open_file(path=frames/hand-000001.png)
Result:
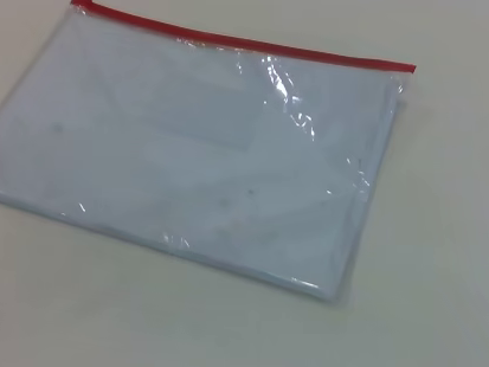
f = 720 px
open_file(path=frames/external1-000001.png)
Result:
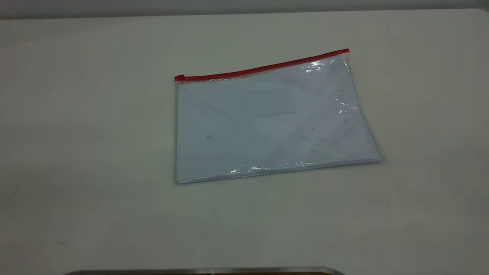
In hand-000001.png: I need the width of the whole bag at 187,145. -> Just about 31.9 centimeters.
